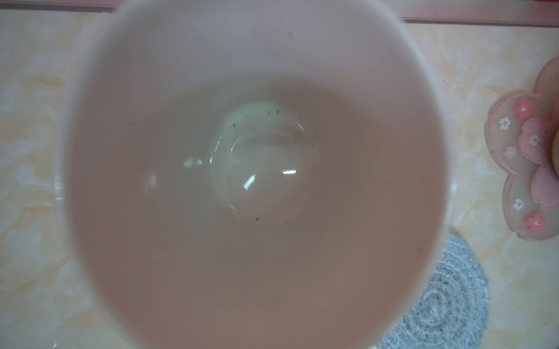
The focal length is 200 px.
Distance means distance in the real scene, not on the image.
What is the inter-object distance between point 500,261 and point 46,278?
13.93 inches

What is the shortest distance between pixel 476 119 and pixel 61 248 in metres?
0.334

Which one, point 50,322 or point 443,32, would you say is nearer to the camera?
point 50,322

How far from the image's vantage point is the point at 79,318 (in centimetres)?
13.8

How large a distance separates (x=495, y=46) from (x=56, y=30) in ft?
1.131

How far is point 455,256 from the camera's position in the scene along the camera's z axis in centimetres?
15.7

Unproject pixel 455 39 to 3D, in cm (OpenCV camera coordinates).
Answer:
(15.1, -10.3, 16.3)

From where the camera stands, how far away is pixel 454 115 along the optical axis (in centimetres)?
16.3

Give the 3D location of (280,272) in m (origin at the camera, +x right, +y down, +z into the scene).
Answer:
(0.003, 0.047, 0.097)

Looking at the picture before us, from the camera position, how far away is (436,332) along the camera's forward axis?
15.5cm

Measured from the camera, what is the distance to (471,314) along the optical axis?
15.8 centimetres

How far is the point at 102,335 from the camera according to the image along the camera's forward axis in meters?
0.140

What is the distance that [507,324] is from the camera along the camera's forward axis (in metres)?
0.168

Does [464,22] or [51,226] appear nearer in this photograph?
[51,226]

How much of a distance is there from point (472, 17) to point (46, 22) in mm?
343

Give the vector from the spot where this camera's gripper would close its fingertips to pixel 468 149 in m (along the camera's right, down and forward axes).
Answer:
(0.164, -0.067, 0.070)

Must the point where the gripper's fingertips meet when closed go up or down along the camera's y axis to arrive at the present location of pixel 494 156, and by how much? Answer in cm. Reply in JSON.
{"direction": "up", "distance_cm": 6.2}

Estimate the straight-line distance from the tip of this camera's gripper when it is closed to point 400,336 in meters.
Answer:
0.136

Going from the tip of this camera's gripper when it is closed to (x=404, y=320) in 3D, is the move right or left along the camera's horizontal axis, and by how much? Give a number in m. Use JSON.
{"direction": "right", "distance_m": 0.102}

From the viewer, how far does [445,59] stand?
16.3 cm

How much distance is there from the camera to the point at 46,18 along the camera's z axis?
137 millimetres

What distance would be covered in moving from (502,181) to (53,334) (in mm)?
365

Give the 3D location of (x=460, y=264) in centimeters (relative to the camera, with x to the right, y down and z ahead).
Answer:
(15.0, 7.1, 15.7)

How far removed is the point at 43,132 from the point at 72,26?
0.241ft
